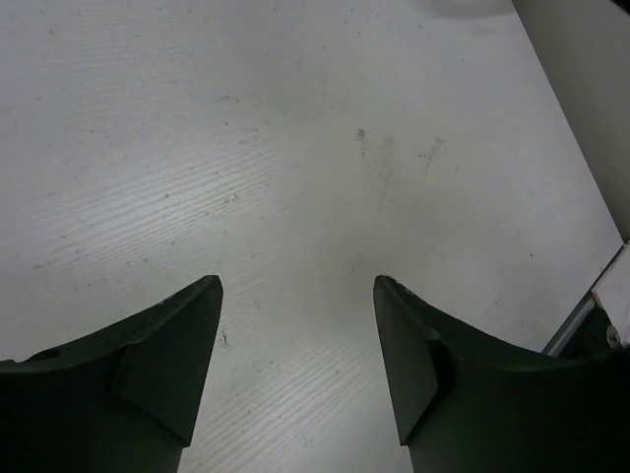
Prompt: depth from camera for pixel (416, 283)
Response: Approx. 321mm.

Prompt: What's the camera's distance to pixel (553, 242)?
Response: Approx. 446mm.

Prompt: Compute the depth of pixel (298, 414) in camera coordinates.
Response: Approx. 244mm.

